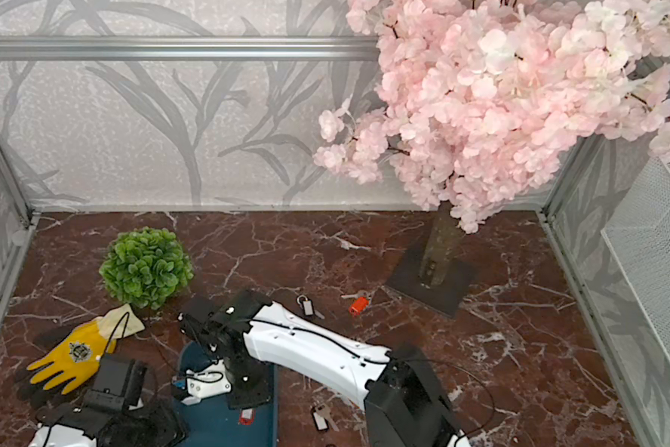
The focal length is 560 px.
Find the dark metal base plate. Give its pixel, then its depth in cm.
(449, 295), 108.4 cm
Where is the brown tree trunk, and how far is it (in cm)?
(433, 269), 105.4 cm
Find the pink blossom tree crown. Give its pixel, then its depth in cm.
(473, 115), 67.0 cm
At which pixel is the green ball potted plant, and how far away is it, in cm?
(148, 267), 95.7 cm
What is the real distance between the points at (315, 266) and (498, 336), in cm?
37.0
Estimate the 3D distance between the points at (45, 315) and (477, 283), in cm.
84.4
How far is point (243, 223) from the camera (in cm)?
121.7
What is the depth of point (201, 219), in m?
1.22
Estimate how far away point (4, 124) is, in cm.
109.9
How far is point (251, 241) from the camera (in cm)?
118.0
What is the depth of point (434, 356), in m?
1.00
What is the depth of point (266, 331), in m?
0.68
